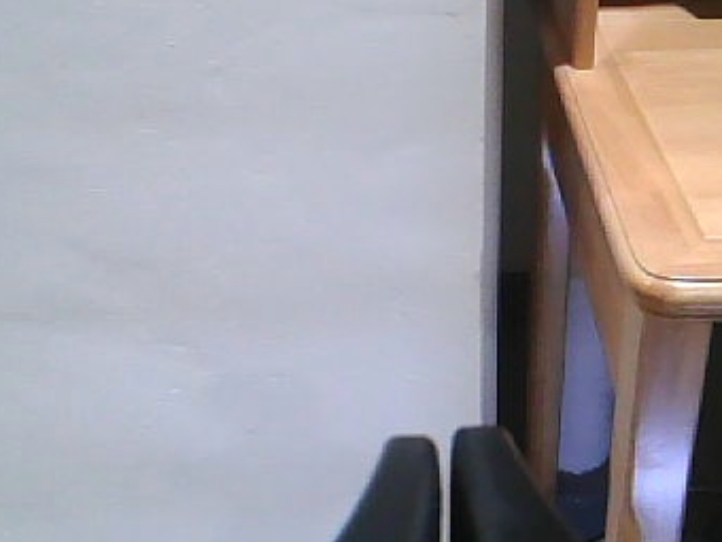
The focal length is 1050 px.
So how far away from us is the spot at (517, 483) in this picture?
Close to 0.103 metres.
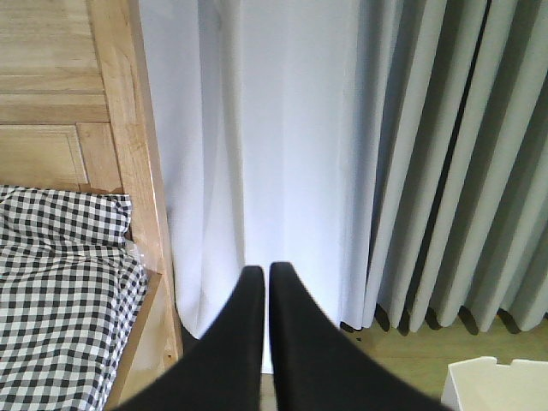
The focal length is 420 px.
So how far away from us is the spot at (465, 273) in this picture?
Close to 1.193 metres.
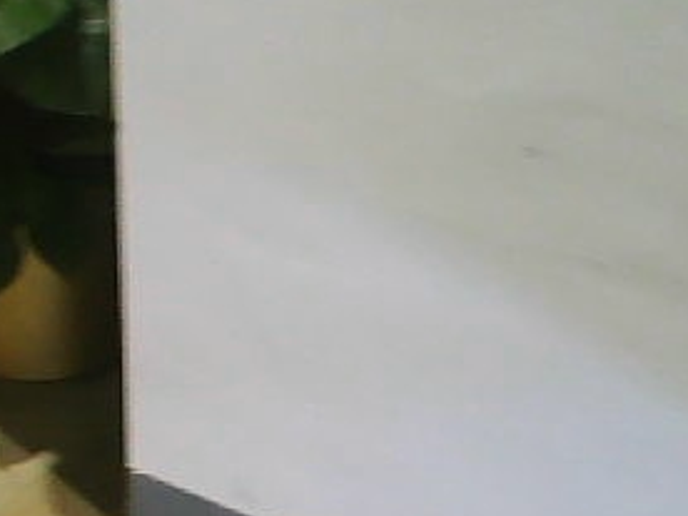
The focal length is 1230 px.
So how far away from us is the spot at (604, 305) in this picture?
Close to 1.141 metres.
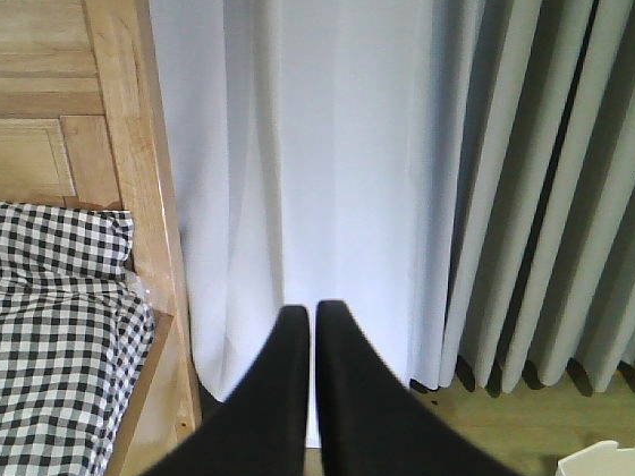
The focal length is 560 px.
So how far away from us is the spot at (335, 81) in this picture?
Close to 0.842 metres.
